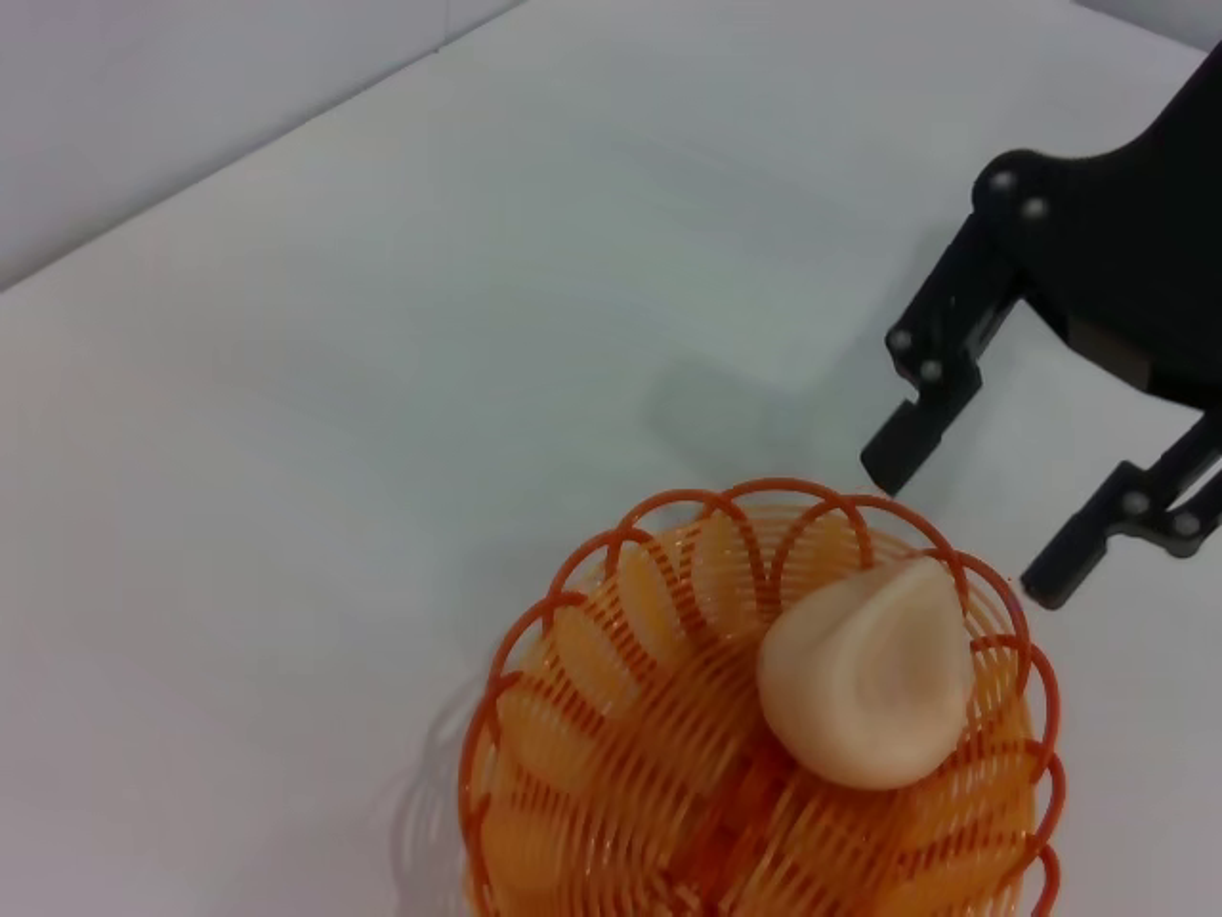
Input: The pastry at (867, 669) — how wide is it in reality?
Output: 5.4 cm
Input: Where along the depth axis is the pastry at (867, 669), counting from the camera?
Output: 28.4 cm
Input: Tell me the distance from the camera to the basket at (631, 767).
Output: 30.0 cm
